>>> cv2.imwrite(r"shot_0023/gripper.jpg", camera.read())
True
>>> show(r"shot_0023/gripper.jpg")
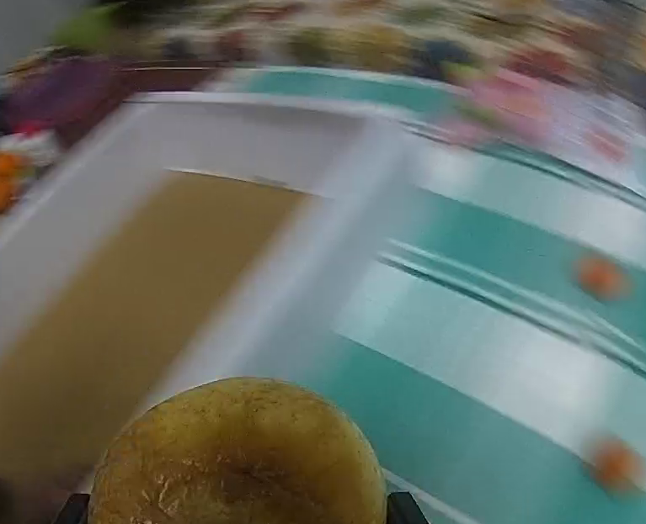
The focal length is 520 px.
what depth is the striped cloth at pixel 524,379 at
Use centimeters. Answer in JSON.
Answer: {"estimate_cm": 33.1}
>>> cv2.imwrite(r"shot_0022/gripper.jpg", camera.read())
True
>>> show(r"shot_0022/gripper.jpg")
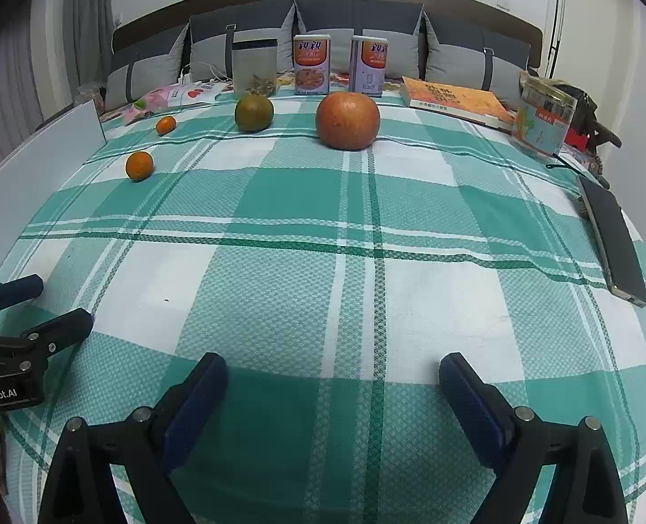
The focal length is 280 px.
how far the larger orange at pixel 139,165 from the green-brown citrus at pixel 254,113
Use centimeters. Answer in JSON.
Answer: {"estimate_cm": 14.1}
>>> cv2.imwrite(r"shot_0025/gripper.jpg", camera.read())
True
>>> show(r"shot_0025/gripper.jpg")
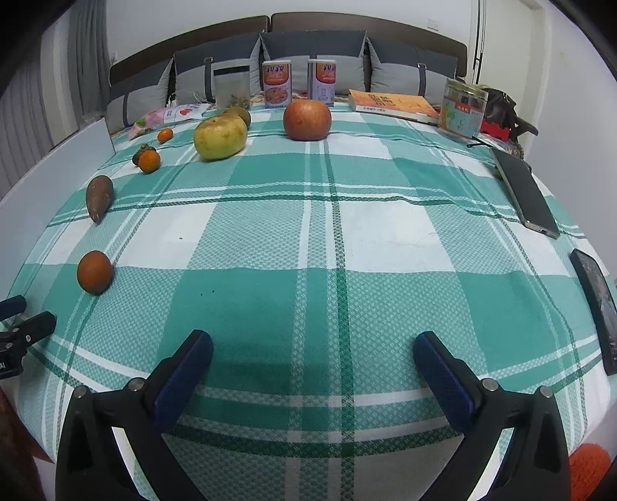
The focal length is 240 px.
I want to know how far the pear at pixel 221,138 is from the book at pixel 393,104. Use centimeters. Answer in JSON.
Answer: {"estimate_cm": 41.4}
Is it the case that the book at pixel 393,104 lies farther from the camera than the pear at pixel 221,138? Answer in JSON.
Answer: {"estimate": true}
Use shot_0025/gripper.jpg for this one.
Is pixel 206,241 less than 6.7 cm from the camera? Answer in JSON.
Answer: {"estimate": false}
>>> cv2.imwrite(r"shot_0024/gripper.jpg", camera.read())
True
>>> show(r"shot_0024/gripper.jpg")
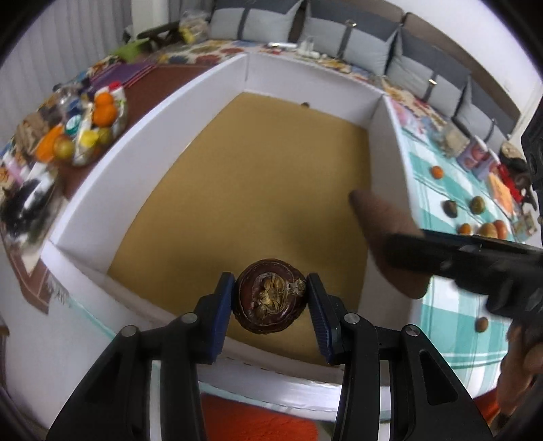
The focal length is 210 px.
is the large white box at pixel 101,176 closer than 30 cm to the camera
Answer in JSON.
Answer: {"estimate": true}
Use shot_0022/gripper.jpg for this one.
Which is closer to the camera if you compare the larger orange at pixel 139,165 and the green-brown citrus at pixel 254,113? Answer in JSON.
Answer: {"estimate": "larger orange"}
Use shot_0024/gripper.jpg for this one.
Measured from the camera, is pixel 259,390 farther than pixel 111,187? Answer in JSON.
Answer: {"estimate": false}
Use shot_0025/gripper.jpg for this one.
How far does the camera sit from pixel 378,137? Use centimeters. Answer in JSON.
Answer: {"estimate_cm": 30.8}
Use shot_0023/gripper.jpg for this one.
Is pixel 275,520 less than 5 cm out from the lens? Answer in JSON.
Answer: {"estimate": false}
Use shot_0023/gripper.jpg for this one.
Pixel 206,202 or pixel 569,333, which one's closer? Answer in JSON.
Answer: {"estimate": "pixel 569,333"}
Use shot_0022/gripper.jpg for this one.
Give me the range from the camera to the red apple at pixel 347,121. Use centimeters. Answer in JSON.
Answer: {"estimate_cm": 23.3}
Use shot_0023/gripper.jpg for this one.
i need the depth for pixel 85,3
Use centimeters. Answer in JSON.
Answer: {"estimate_cm": 268.8}
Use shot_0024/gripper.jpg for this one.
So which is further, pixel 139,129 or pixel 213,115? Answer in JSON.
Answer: {"estimate": "pixel 213,115"}
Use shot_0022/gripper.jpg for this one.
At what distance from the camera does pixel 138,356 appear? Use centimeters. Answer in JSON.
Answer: {"estimate_cm": 11.3}
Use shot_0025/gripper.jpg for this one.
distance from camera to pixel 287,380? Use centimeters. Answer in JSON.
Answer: {"estimate_cm": 9.7}
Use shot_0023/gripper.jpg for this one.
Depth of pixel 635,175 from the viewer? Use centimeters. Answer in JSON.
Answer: {"estimate_cm": 43.6}
